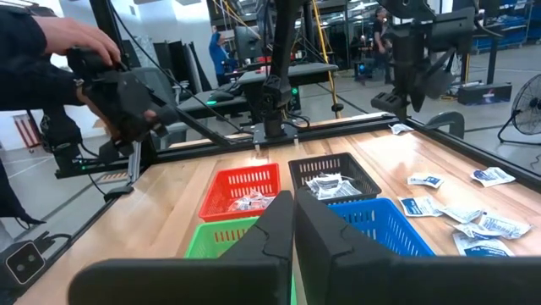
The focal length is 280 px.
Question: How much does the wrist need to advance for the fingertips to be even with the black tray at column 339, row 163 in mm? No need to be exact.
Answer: About 353 millimeters

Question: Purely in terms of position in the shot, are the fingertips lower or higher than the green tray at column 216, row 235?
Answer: Higher

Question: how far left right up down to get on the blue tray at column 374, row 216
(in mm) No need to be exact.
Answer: 118 millimeters right, 132 millimeters down

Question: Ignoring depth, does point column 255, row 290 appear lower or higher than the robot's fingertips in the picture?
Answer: Lower

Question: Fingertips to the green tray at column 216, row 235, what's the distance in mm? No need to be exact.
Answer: About 257 millimeters

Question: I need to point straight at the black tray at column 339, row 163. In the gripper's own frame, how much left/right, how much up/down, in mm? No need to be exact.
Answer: 114 millimeters right, 132 millimeters down

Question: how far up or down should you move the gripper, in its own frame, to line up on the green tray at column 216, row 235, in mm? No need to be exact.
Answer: 159 millimeters down

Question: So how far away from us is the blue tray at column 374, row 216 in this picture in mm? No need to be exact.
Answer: About 331 millimeters

